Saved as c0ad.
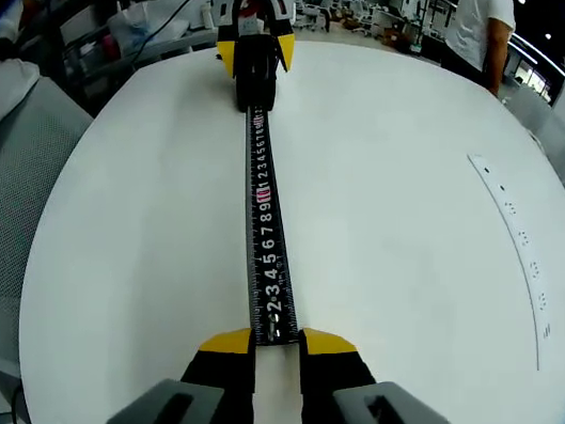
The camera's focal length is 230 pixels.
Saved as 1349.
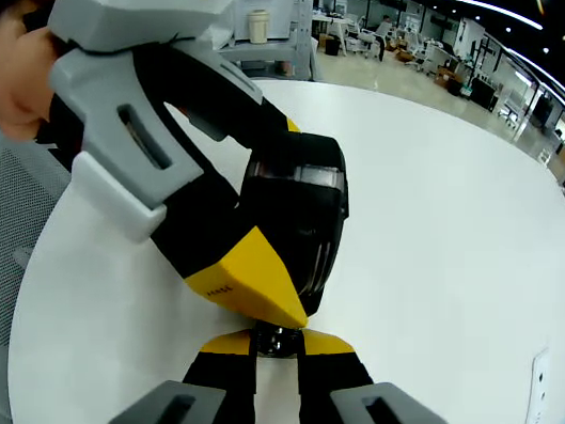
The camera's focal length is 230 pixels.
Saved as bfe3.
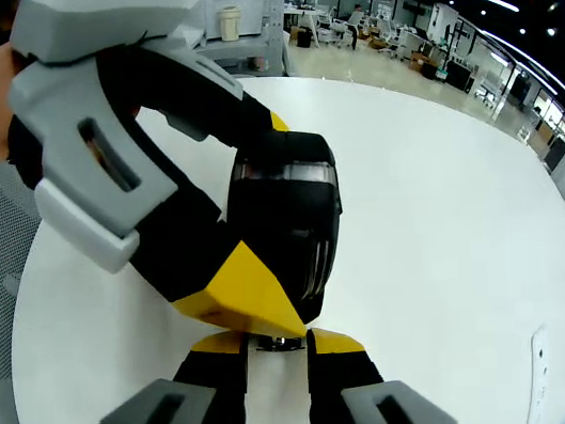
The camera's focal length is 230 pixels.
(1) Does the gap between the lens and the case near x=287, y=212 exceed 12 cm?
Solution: nope
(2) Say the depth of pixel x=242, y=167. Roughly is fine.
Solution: 8 cm
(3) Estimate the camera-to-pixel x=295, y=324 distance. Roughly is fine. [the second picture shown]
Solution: 8 cm
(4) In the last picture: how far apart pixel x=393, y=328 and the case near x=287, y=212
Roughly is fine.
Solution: 11 cm
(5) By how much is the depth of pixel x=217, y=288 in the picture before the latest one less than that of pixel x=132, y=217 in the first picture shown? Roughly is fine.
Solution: 10 cm
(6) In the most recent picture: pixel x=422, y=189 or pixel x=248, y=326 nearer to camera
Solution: pixel x=248, y=326
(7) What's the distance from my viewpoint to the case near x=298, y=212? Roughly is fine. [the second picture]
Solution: 8 cm
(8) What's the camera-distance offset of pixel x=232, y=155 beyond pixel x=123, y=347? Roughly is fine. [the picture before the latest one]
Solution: 11 cm
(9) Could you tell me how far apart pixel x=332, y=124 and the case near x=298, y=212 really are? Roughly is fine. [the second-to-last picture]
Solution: 22 cm
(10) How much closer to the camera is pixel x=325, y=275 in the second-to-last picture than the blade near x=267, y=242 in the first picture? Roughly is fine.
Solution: 5 cm
